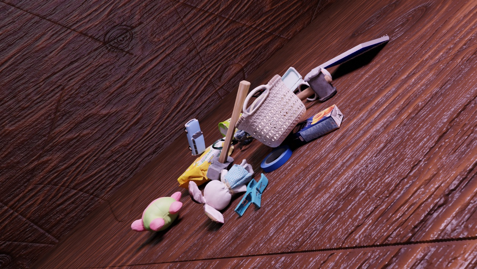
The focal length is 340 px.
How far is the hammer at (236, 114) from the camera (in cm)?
105.8
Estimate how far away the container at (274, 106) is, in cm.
96.7
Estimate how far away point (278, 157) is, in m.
0.910
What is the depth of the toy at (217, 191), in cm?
90.9
